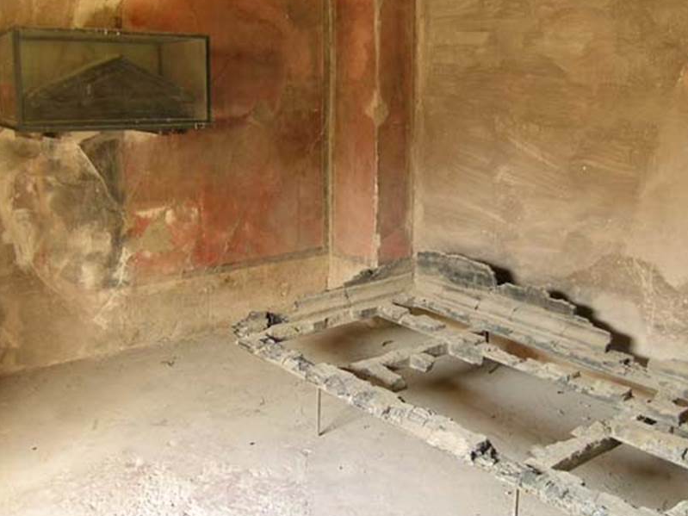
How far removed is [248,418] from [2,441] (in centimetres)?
83

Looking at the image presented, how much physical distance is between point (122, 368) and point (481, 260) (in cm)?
164

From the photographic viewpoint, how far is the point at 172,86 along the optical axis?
317 centimetres

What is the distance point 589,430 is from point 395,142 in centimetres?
189

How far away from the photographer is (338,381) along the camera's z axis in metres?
2.52

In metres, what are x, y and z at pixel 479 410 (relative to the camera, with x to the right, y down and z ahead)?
(0.51, 0.58, 2.91)

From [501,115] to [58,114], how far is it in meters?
1.80

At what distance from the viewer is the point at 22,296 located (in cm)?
318

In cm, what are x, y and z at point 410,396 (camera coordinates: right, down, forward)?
(26, 54, 300)

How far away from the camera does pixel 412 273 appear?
374 cm

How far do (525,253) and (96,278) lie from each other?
185cm

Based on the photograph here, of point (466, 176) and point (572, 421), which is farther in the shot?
point (466, 176)

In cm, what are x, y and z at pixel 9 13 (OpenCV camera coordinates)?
(-127, -92, 296)

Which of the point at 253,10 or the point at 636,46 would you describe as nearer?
the point at 636,46

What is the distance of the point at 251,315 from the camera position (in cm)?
306

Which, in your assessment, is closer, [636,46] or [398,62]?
[636,46]

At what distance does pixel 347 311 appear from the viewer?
3.17 meters

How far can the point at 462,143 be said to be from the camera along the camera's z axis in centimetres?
353

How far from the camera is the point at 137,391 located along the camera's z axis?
307 cm

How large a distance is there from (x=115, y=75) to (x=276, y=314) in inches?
44.2

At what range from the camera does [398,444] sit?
2.67 metres
